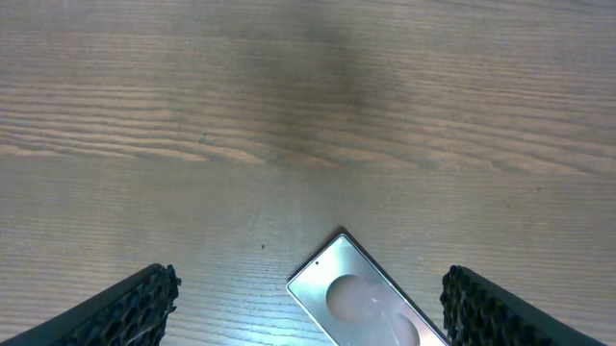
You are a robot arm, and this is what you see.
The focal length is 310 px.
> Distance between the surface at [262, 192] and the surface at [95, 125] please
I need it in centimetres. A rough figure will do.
My estimate is 20 cm.
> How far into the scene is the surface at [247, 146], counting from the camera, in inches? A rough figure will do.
It's 13 in away.
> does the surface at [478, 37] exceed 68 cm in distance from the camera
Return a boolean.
false
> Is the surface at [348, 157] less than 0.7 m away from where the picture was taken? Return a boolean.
true
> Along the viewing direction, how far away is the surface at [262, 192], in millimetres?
Roughly 325 mm.
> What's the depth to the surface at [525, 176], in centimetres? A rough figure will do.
About 33 cm from the camera.
